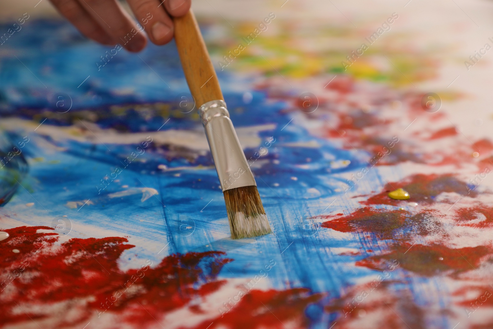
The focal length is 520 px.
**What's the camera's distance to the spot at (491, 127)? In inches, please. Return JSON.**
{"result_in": 13.6}

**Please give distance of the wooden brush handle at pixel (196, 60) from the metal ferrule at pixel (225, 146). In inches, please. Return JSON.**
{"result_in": 2.1}

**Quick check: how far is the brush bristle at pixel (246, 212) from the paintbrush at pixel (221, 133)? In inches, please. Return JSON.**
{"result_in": 1.7}

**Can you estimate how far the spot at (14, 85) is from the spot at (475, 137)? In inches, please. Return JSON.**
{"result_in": 12.8}

